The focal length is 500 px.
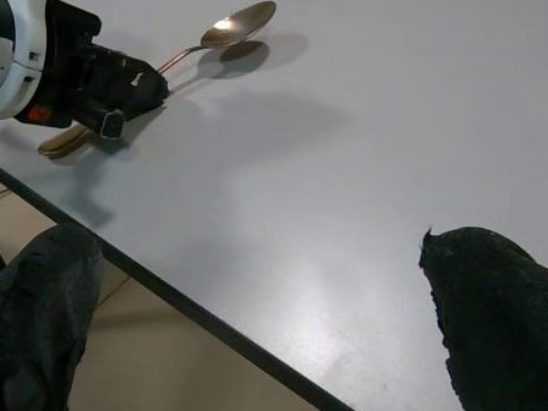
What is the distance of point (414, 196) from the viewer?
0.24 m

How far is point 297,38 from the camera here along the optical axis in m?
0.34

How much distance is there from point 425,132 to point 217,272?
5.39 inches

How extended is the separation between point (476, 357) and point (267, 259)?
0.15m

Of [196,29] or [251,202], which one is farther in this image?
[196,29]

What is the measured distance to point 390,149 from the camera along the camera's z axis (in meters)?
0.27

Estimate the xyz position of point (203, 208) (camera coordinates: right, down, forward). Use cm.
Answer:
(-3.5, 0.2, 24.5)

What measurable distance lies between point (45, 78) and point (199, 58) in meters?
0.13

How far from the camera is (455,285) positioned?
89 millimetres

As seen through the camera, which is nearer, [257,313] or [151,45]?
[257,313]

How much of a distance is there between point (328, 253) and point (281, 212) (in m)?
0.03

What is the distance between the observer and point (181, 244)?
0.23 metres

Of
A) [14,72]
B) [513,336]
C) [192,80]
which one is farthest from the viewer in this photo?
[192,80]

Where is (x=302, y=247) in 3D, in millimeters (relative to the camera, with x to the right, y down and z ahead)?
(13, 19, 230)

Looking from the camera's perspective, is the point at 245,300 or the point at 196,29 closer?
the point at 245,300

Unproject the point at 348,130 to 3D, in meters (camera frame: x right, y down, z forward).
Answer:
(0.040, -0.041, 0.277)

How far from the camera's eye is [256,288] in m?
0.22

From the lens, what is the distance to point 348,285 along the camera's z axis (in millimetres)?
216

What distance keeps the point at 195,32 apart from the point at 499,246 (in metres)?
0.32

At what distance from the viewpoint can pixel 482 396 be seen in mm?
79

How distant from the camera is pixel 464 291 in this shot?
0.282 ft

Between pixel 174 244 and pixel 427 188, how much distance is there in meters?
0.12

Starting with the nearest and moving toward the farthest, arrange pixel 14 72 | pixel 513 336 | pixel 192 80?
1. pixel 513 336
2. pixel 14 72
3. pixel 192 80
